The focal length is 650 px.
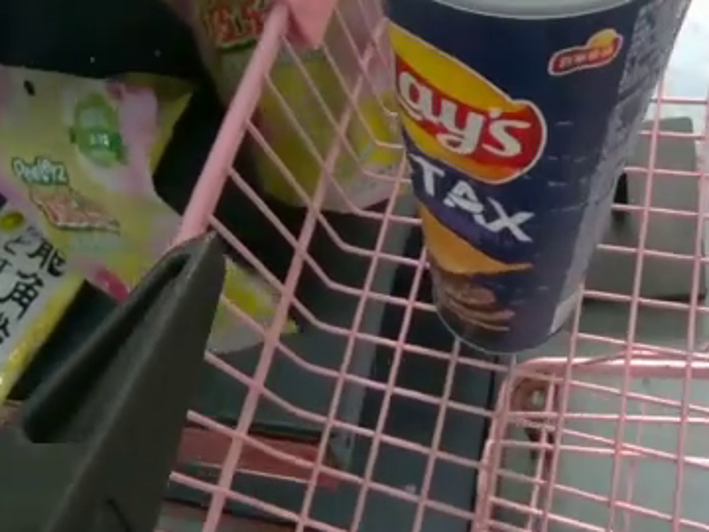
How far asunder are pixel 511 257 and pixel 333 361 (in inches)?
9.31

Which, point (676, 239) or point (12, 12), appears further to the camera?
point (676, 239)

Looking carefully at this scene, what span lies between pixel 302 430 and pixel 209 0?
0.873 feet

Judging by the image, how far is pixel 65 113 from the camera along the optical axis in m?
0.326

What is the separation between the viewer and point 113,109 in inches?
12.06

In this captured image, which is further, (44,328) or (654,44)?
(44,328)

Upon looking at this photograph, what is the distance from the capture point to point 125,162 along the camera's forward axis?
0.309 m

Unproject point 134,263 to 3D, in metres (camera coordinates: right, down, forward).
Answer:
(-0.126, -0.001, 0.390)

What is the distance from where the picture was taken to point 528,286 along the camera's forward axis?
8.61 inches

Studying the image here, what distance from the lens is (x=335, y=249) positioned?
45.3cm

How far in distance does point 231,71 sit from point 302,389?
20.4cm

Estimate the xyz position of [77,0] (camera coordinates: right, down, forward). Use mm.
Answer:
(-215, -207, 536)

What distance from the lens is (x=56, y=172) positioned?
35.3cm

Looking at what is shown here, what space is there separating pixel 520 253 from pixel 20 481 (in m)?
0.153

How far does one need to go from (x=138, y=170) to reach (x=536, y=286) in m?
0.188

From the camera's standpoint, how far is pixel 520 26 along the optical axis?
0.380ft

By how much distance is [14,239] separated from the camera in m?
0.545

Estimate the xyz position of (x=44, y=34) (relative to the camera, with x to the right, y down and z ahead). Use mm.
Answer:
(-262, -197, 586)

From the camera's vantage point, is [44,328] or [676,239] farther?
[676,239]

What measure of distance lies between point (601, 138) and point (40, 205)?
1.116ft

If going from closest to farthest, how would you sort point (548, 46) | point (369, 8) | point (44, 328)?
point (548, 46)
point (369, 8)
point (44, 328)

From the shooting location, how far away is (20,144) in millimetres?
362

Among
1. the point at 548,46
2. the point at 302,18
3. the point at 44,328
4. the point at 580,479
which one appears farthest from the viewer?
the point at 580,479
